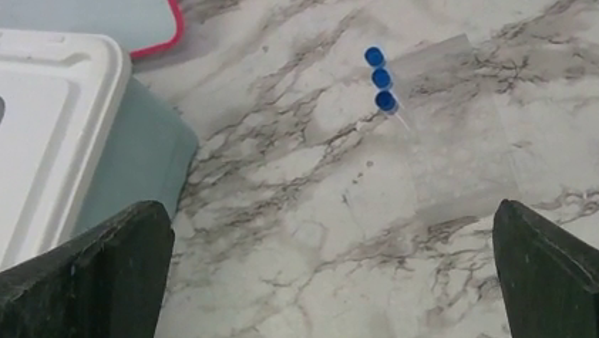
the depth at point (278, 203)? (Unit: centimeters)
Maybe 53.8 centimeters.
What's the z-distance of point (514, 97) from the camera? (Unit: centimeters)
Around 47.5 centimeters.
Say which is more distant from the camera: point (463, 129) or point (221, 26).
Point (221, 26) is more distant.
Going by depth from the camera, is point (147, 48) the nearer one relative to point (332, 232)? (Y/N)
N
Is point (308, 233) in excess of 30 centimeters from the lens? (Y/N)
Y
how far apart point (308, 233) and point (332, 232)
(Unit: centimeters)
Close to 2.2 centimeters.
